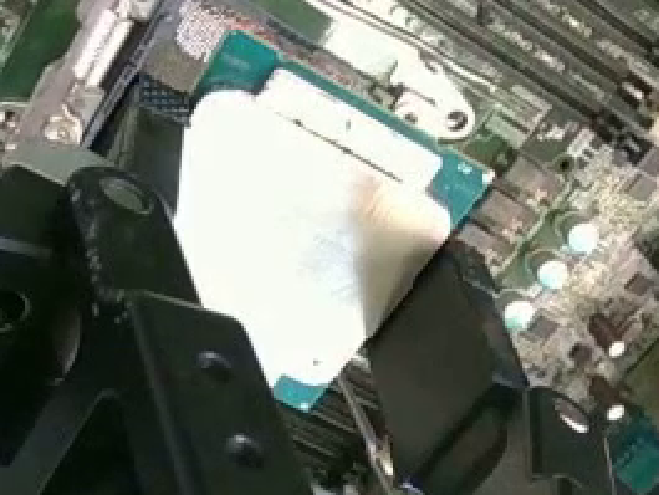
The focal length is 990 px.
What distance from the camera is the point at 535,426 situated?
4.79 inches

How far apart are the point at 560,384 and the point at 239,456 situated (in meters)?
0.22

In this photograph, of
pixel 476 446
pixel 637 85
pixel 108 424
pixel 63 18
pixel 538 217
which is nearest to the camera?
pixel 108 424

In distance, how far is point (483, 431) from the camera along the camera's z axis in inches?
5.16

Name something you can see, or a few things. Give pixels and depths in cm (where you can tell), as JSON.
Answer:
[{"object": "cpu", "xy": [309, 232], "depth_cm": 15.0}, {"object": "socket", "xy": [160, 70]}]

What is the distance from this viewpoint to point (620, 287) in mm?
279

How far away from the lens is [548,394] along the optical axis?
13.0 centimetres

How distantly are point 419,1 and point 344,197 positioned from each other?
0.10m

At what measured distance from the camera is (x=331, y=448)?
0.29 metres

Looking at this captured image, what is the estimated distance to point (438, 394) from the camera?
0.462 feet

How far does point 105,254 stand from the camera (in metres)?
0.10

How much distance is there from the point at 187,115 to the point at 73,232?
3.9 centimetres

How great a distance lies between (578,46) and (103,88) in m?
0.11

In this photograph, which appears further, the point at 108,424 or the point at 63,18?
the point at 63,18

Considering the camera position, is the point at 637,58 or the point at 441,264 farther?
the point at 637,58

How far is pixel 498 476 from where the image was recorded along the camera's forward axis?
119 millimetres

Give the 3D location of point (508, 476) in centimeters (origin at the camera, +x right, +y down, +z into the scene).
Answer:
(2.1, 2.7, 11.7)

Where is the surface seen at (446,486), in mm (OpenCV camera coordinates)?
(15, 31, 130)
